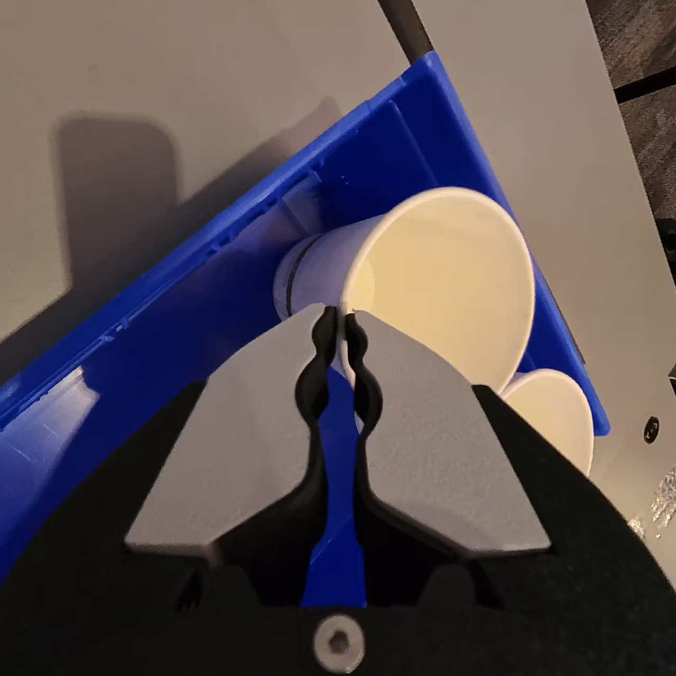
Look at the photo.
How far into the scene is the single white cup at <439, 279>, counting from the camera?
Maybe 181 mm.
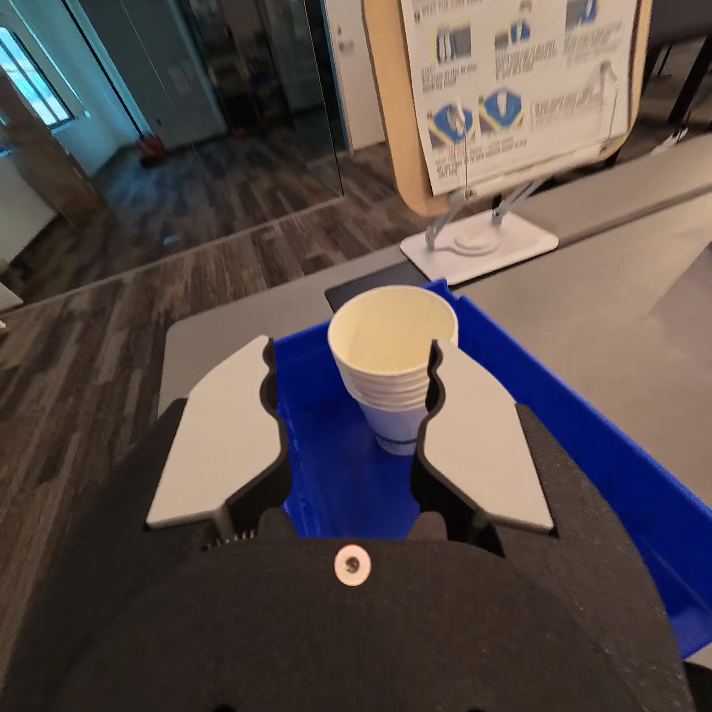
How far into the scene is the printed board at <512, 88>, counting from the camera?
Maybe 334 mm.
